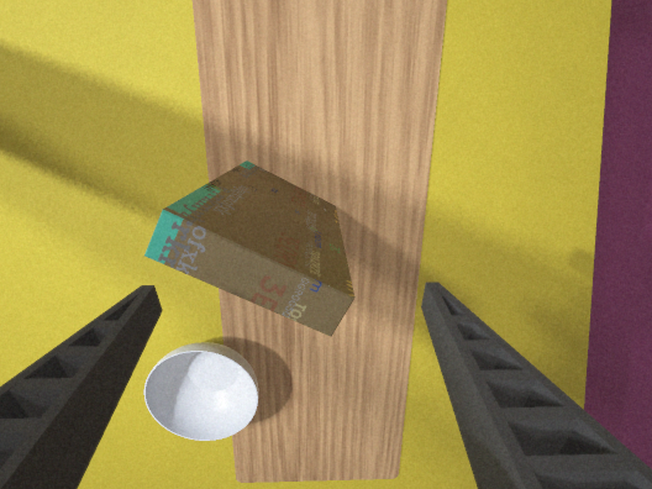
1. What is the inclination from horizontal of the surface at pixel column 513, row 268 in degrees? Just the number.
0
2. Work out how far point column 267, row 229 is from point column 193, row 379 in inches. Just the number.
11
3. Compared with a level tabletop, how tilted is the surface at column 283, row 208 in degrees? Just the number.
90
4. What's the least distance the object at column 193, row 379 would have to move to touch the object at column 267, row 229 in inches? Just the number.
6
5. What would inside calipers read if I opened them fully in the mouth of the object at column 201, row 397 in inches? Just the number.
4
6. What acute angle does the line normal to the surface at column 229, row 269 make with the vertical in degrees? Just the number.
0
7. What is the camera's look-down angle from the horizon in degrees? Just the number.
70
